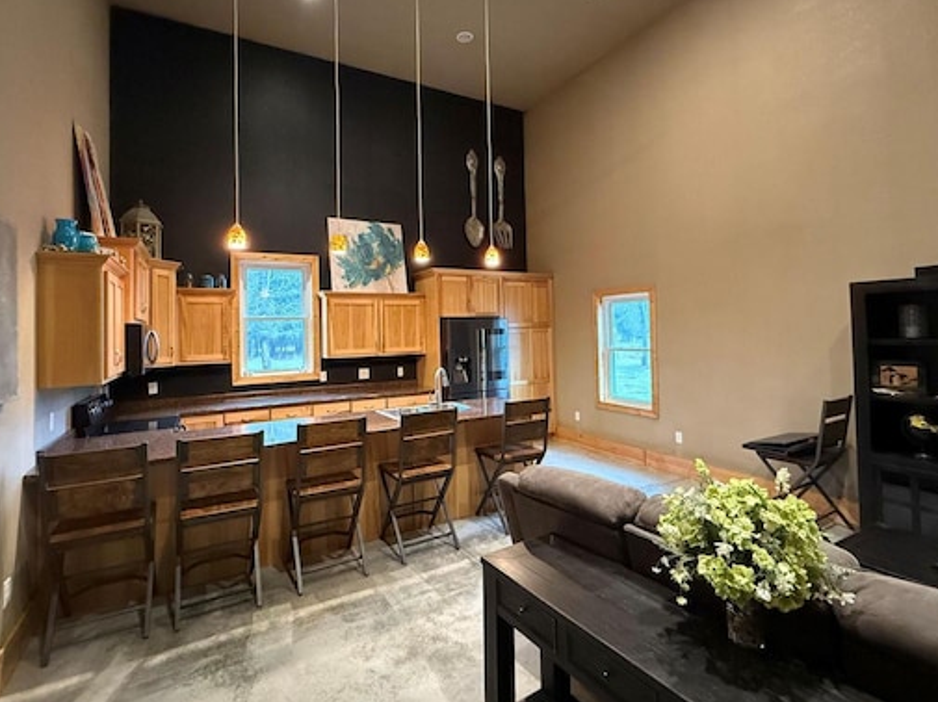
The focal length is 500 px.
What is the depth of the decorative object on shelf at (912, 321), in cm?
336.9
